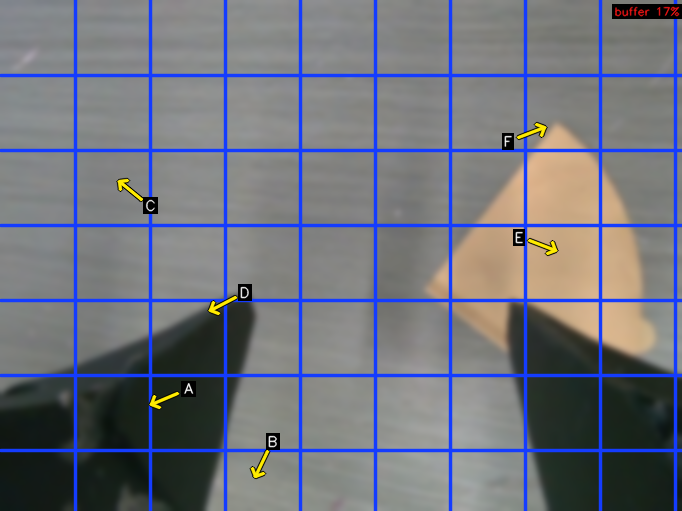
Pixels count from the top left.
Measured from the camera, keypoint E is 24.2 cm away.
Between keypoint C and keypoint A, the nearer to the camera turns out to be keypoint A.
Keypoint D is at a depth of 13.2 cm.
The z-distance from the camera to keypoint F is 24.8 cm.
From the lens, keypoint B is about 29.3 cm away.
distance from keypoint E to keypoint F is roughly 7.0 cm
